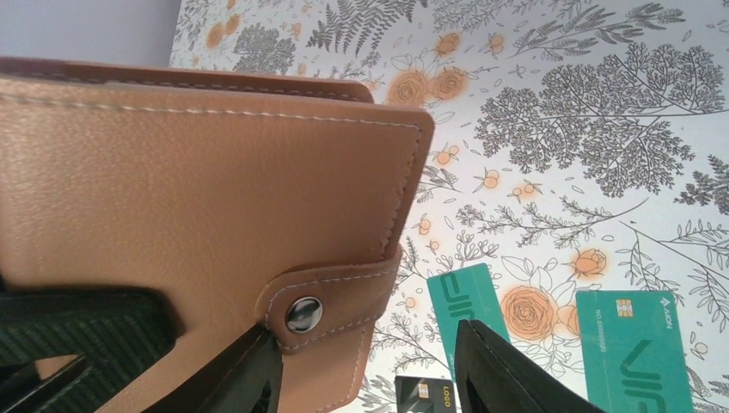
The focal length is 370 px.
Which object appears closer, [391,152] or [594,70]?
[391,152]

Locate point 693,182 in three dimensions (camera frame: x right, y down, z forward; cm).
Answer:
(20.6, -1.7, 23.0)

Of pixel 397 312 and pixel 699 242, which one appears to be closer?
pixel 699 242

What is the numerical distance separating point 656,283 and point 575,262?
0.153ft

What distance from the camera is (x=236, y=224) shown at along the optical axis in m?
0.071

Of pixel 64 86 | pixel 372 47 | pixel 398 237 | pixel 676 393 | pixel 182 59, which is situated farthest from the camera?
pixel 182 59

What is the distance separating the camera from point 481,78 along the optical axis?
0.314m

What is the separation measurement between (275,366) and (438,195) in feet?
0.831

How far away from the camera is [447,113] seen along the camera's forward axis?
1.077 ft

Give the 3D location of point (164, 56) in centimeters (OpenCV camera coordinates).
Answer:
(-35.4, -26.9, 64.2)

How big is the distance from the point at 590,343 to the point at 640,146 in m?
0.138

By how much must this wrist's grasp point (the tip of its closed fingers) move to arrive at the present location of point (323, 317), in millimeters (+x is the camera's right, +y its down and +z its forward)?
(-12, -8, -6)

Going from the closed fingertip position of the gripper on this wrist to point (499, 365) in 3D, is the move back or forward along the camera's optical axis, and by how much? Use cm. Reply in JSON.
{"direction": "back", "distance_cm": 2.7}

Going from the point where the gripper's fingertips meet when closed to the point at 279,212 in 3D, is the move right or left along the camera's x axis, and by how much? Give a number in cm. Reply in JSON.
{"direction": "left", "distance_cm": 1.9}

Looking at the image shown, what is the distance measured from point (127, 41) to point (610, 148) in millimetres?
694

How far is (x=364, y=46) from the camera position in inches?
15.37

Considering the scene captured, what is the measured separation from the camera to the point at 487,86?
1.020ft

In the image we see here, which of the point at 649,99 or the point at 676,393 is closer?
the point at 676,393

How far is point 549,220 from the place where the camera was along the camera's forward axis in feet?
0.893

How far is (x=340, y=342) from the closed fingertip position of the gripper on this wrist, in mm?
9

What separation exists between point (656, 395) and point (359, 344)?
0.772 ft

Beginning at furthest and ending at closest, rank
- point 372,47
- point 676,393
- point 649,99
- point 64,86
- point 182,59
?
point 182,59 > point 372,47 > point 649,99 > point 676,393 > point 64,86

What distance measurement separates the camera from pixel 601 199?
256mm

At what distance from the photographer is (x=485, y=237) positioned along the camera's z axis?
0.973ft

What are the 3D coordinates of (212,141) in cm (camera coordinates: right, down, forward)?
(-2.6, -1.1, 6.2)

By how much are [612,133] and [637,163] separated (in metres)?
0.027

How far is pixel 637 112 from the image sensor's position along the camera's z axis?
0.250 metres
